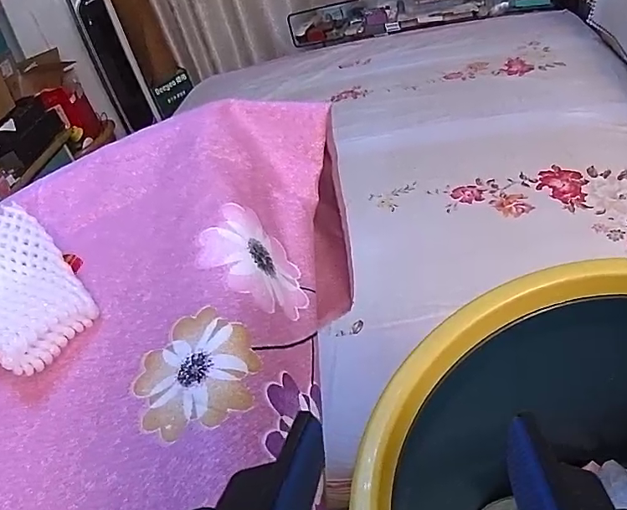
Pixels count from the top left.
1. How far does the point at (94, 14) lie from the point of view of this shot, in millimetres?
2063 millimetres
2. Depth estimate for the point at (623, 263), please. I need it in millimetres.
225 millimetres
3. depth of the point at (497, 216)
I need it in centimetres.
100.3 centimetres
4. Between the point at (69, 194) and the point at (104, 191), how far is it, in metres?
0.041 metres
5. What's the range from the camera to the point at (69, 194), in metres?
0.371 metres
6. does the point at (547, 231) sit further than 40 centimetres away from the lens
yes
